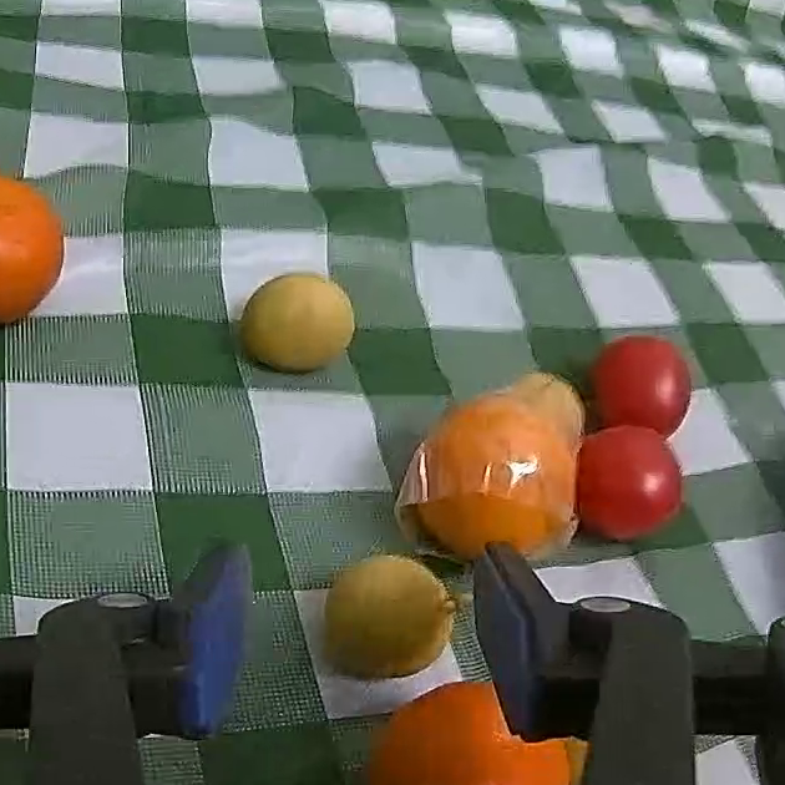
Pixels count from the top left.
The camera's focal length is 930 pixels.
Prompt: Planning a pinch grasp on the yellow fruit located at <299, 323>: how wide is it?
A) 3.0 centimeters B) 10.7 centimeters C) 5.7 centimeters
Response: A)

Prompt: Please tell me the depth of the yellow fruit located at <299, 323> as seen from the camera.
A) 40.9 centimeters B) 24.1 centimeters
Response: B)

